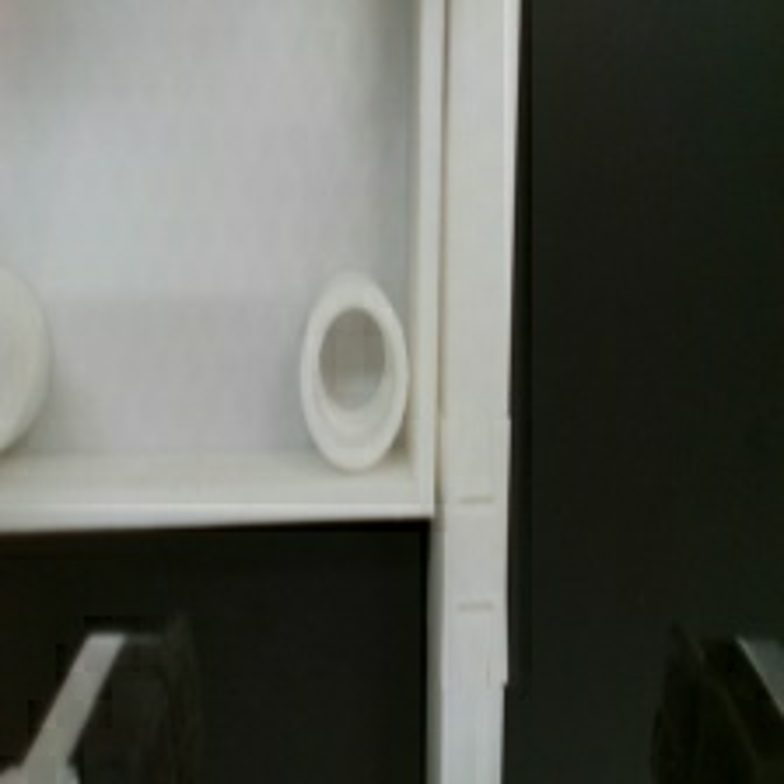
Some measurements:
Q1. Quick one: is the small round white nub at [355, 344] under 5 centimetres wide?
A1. yes

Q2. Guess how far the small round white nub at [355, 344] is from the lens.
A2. about 19.0 centimetres

